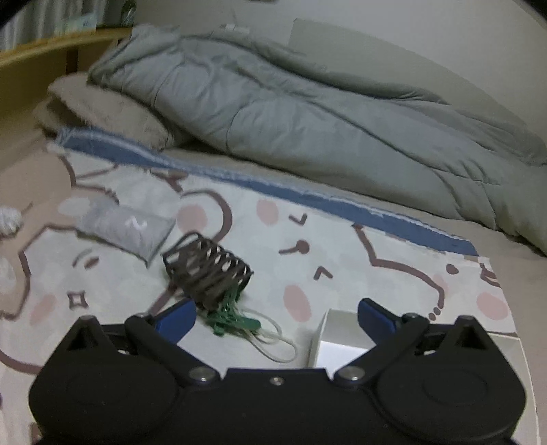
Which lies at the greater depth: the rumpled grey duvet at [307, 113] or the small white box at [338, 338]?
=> the rumpled grey duvet
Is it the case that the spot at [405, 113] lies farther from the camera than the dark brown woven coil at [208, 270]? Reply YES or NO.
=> YES
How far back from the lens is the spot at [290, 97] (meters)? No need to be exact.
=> 0.54 meters
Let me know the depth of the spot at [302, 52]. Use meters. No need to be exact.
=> 0.79 meters
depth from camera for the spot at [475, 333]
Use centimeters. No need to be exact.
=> 7 centimeters
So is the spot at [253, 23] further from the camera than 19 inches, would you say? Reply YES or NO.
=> YES
